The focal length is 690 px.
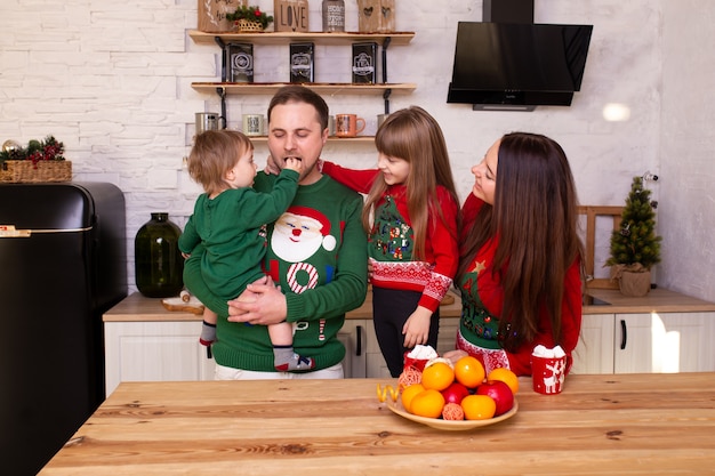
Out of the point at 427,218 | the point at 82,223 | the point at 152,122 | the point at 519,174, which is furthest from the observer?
the point at 152,122

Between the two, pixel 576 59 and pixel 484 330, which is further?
pixel 576 59

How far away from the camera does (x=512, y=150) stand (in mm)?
1783

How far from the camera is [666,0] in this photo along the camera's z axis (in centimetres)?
352

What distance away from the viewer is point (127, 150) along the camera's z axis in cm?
342

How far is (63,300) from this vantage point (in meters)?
2.88

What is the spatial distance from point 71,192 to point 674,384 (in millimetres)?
2364

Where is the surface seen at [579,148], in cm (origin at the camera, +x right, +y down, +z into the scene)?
(116, -46, 360)

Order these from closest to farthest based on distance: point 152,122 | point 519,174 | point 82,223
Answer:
point 519,174 < point 82,223 < point 152,122

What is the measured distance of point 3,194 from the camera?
2859mm

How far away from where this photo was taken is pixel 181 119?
342 cm

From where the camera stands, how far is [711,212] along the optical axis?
3156 millimetres

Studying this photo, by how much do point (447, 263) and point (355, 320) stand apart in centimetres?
93

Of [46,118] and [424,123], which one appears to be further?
[46,118]

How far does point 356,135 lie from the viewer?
3.34 m

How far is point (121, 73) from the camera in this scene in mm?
3385

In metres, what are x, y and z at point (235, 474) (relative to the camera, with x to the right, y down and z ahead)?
(-0.21, 0.40, 1.17)

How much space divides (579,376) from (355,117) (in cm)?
188

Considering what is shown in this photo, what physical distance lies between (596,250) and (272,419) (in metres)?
2.68

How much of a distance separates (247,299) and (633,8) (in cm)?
279

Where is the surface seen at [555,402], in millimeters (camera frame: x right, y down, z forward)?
(439, 364, 1532)

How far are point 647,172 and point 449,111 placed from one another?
43.1 inches

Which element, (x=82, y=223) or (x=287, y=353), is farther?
(x=82, y=223)
